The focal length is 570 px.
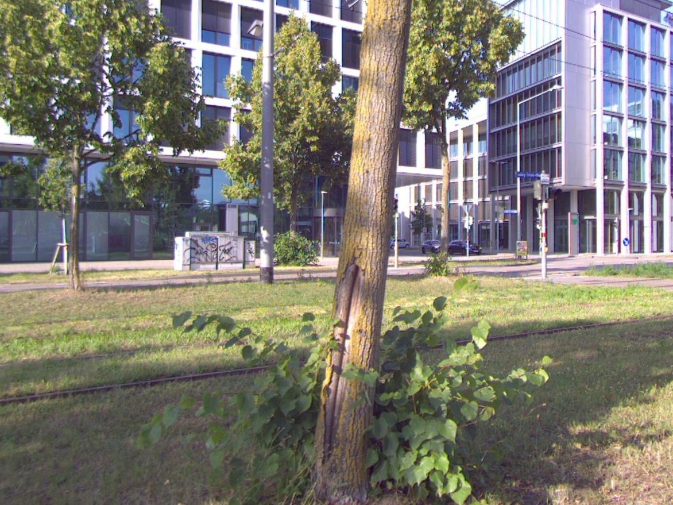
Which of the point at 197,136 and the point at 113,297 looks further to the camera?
the point at 197,136

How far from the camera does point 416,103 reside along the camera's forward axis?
50.3 feet

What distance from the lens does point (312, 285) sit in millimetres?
13721

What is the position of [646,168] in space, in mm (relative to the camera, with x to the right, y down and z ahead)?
(34191, -8931, 61432)

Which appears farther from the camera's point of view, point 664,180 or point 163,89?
point 664,180

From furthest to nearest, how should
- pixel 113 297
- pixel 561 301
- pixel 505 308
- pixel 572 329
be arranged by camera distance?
pixel 113 297 > pixel 561 301 > pixel 505 308 > pixel 572 329

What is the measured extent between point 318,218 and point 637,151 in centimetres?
3703

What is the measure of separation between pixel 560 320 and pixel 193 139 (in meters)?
8.74

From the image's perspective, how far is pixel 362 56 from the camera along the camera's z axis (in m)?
2.73

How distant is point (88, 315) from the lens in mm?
9294

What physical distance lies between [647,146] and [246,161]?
54754 millimetres

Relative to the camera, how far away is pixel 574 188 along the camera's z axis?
61584 millimetres

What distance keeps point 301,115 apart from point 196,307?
14185 millimetres

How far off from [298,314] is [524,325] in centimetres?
352

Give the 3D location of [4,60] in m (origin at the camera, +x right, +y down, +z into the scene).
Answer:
(-6.35, -3.52, 10.74)

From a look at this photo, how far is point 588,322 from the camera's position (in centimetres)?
845

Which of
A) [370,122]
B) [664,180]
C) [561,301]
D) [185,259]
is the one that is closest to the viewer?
[370,122]

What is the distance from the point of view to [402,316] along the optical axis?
916cm

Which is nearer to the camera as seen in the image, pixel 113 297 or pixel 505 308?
pixel 505 308

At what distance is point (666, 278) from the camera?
15668 millimetres

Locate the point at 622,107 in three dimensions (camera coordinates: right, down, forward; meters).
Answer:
(30.52, -14.93, 59.17)

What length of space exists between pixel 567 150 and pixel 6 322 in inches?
2222

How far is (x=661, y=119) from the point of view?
63.0m
